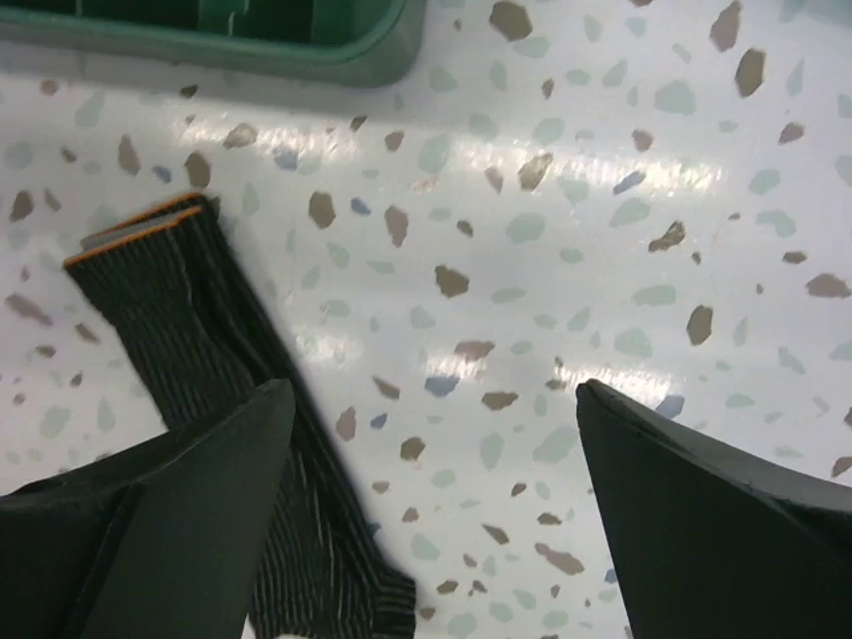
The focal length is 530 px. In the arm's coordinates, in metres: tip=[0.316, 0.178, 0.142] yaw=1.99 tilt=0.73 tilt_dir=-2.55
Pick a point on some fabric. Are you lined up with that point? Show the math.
Fabric: pixel (167, 282)
Spot straight below the gripper: (471, 323)
Offset right in the picture: about -0.148 m
Offset up in the picture: about 0.022 m
Picture right, in the arm's axes = (cos(yaw), sin(yaw)) = (cos(1.99), sin(1.99)) = (-0.407, 0.913)
Picture up, in the arm's axes = (-sin(yaw), cos(yaw)) = (-0.913, -0.407)
Move = offset right * picture right + offset up * picture up = -0.148 * (-0.407, 0.913) + 0.022 * (-0.913, -0.407) = (0.040, -0.144) m
New position = tip + move = (0.316, 0.178) + (0.040, -0.144) = (0.356, 0.034) m
Length of the move = sqrt(0.040^2 + (-0.144)^2) = 0.149 m
Lined up (within 0.02 m)? 0.149 >= 0.02, so no
